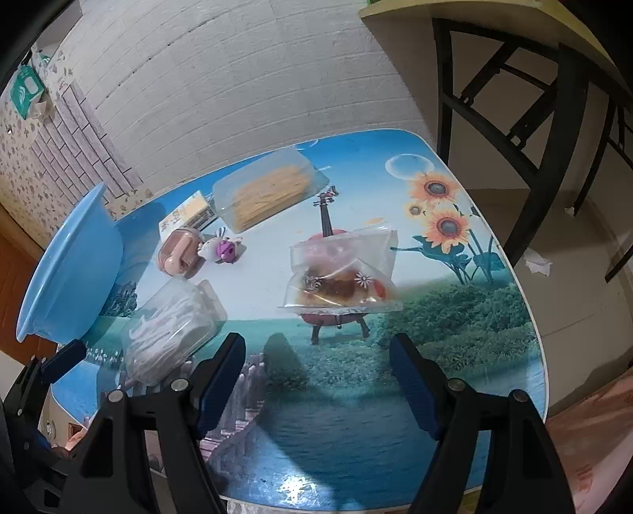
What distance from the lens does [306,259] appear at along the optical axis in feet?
0.55

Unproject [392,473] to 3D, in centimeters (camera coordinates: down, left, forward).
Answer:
(9.9, -3.7, 8.3)

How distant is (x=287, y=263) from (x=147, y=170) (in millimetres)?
902

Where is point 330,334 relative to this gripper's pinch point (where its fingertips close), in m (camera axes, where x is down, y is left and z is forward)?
(0.000, -0.006, 0.007)

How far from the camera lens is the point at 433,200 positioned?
17.7 centimetres

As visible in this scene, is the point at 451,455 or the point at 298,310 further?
the point at 298,310

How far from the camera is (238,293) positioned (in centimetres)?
16.9

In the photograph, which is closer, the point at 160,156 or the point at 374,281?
the point at 374,281

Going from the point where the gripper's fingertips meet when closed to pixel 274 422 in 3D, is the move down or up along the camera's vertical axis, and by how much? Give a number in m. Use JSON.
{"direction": "down", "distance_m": 0.046}

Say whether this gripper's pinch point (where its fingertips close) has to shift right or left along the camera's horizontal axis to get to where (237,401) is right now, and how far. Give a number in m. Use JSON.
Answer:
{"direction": "left", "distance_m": 0.049}

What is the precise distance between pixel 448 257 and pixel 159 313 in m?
0.21

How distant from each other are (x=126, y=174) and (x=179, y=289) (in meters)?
0.93

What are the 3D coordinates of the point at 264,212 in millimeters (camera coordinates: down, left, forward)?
(-52, 47, 207)

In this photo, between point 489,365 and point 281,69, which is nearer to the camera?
point 489,365

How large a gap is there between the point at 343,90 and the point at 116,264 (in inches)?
25.82

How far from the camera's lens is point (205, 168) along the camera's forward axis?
73.0 centimetres

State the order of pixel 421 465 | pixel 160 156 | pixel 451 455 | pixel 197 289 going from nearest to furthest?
1. pixel 451 455
2. pixel 421 465
3. pixel 197 289
4. pixel 160 156

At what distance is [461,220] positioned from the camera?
0.521 feet

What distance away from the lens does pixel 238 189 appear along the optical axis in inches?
8.88

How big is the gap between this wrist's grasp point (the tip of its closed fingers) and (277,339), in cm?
2.8

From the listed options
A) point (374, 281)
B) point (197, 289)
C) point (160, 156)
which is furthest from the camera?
point (160, 156)

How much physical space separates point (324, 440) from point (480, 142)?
909mm

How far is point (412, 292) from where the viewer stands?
138mm

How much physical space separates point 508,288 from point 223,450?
202mm

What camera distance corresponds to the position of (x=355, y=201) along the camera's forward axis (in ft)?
0.64

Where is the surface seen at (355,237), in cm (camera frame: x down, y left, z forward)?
(-2.5, -2.7, 17.1)

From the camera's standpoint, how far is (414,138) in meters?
0.24
